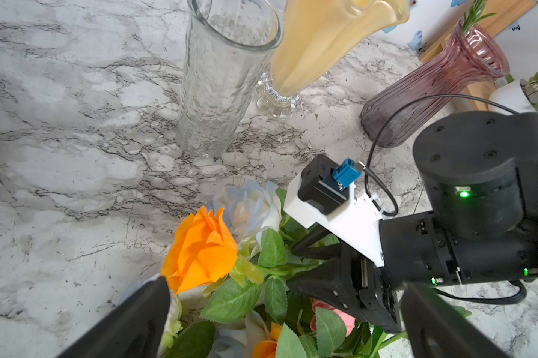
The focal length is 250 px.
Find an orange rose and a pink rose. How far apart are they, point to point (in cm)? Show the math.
Orange rose: at (199, 260), depth ≈ 19.6 cm
Pink rose: at (350, 322), depth ≈ 22.0 cm
Gap across the image ≈ 13.7 cm
Depth gap = 22.0 - 19.6 = 2.4 cm
Distance = sqrt(gap across the image^2 + depth gap^2) = sqrt(13.7^2 + 2.4^2) = 13.9 cm
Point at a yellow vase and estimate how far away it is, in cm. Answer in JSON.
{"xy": [342, 5], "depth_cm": 22.8}
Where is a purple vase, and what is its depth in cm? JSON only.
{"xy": [472, 60], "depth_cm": 32.8}
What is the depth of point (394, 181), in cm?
47.5
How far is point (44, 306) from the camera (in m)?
0.229
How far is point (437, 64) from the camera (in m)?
0.363
